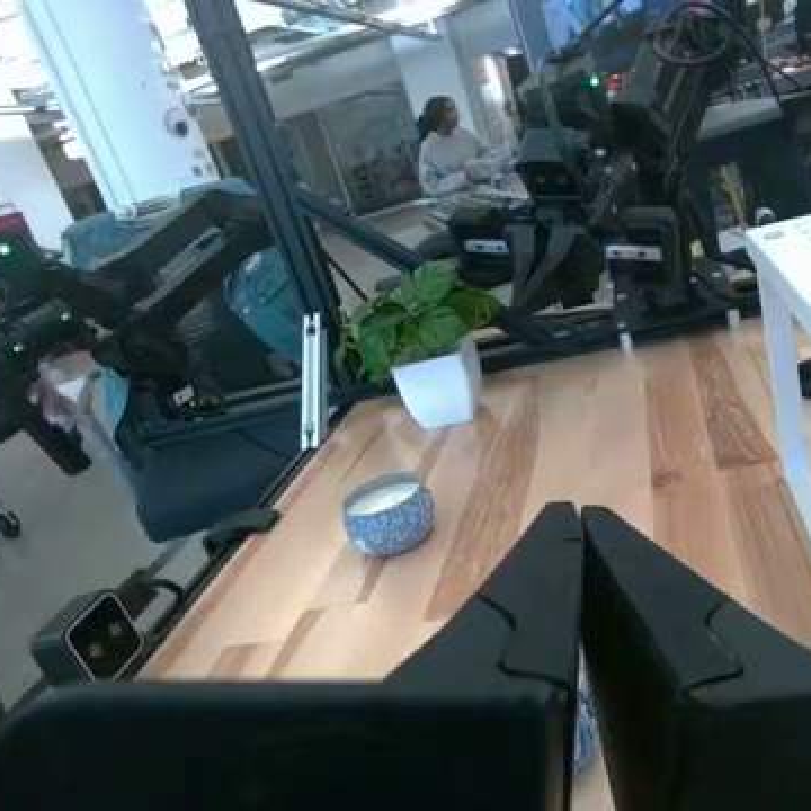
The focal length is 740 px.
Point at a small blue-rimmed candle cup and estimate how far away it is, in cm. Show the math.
Location: (390, 505)
Opposite edges: (345, 526), (433, 504)
Size in the image = √((433 − 345)² + (526 − 504)²) = 91 px
True size ≈ 5.8 cm
Depth = focal length × true size / size in the image = 740 × 5.8 / 91 = 47.2 cm
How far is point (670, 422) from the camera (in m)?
0.554
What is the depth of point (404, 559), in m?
0.477
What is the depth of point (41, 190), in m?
3.776
